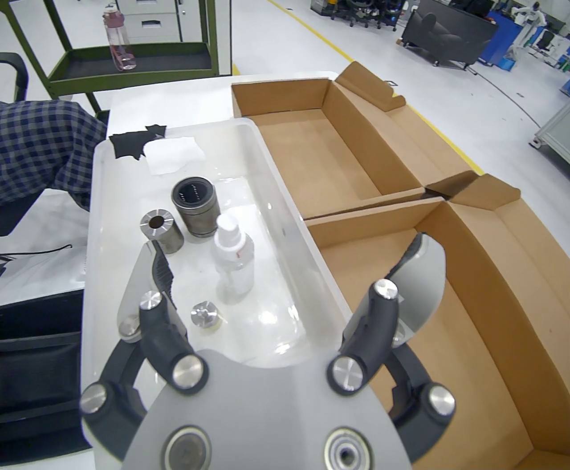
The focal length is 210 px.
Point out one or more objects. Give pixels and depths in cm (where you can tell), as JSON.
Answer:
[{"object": "clear spray bottle", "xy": [234, 259]}, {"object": "little metal cap", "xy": [205, 313], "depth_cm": 20.5}, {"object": "small steel bushing", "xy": [161, 231], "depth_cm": 24.5}, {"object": "white paper", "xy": [170, 153], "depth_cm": 28.4}, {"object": "clear plastic tray", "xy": [286, 196]}, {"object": "dark linear bearing", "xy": [196, 205], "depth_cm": 24.3}]

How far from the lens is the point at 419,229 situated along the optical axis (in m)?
0.328

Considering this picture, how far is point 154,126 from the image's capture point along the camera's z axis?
254mm

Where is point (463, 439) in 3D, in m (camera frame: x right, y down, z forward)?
(0.202, 0.230, 0.197)

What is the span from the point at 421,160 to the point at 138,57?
50.58 inches

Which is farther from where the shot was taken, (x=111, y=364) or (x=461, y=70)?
(x=461, y=70)

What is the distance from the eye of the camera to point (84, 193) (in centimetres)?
49.9

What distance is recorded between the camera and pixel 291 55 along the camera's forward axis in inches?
86.50

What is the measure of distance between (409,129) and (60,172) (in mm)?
803

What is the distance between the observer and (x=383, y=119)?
1.484 ft

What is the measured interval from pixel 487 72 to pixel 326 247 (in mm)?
5115

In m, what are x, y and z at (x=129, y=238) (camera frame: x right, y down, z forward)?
(-0.203, 0.016, 0.288)

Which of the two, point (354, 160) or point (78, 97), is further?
point (78, 97)

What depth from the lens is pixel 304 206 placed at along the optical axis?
34.1cm

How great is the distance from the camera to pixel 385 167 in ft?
1.148

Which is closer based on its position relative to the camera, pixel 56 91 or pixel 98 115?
pixel 56 91

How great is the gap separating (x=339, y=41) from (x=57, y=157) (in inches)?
136.61

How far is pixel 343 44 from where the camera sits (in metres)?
2.621
